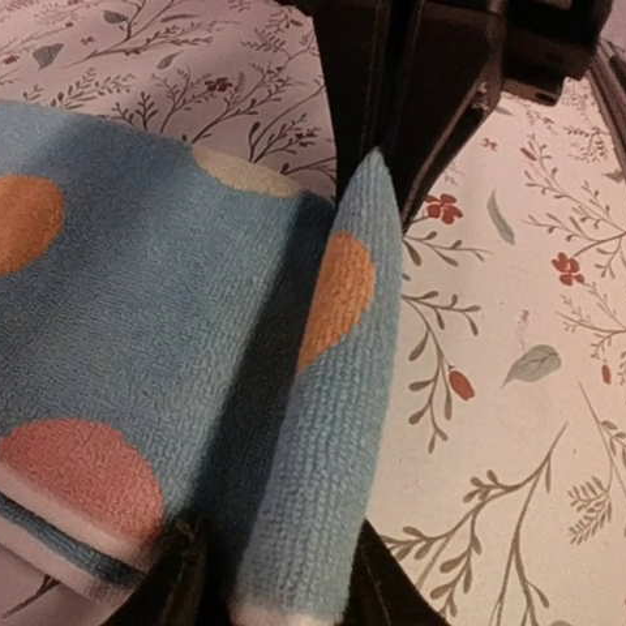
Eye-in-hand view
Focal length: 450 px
the towel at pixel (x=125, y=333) camera distance: 11.0 centimeters
hand lateral shift for the towel: Left 3.8 centimeters
vertical error from the gripper's centerline to the towel, wrist view: Up 3.4 centimeters
